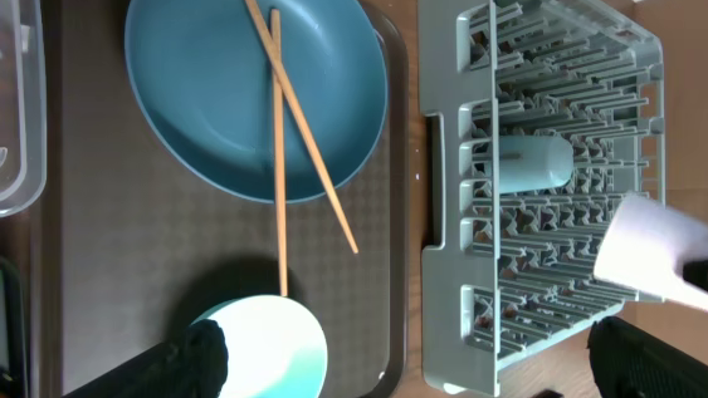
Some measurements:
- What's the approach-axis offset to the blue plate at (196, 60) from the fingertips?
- 0.254 m from the fingertips.
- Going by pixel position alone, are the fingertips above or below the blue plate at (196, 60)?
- The fingertips appear below the blue plate at (196, 60) in the picture.
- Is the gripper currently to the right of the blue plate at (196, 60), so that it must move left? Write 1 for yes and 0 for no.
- 1
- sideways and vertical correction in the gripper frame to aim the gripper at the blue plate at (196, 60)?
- It's 0.160 m to the left and 0.028 m up.
